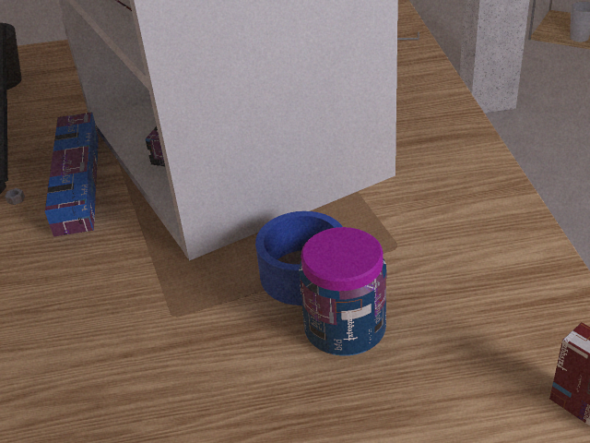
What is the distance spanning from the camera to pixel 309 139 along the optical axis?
826 millimetres

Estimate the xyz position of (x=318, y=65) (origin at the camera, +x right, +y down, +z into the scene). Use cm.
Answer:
(2.4, -16.0, 78.0)

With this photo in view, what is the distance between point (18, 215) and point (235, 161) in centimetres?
30.6

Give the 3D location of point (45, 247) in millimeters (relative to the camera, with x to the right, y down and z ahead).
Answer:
(-285, 30, 867)

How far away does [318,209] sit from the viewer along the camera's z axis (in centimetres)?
88.6

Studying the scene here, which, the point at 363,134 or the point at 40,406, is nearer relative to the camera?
the point at 40,406

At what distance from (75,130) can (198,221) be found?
284mm

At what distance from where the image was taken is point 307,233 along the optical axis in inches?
32.05

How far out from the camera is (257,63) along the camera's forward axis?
29.17 inches

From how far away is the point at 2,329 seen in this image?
770 millimetres

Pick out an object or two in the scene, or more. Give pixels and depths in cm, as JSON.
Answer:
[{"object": "jar", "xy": [343, 291], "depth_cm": 65.7}, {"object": "box", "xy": [73, 175], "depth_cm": 90.7}]

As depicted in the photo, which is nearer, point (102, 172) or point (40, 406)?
point (40, 406)

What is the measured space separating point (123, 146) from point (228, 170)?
26.2cm

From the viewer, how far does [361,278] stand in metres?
0.650

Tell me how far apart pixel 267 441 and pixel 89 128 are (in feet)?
1.719

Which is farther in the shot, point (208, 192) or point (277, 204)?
point (277, 204)

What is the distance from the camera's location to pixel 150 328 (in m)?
0.756

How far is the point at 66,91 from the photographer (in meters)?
1.156
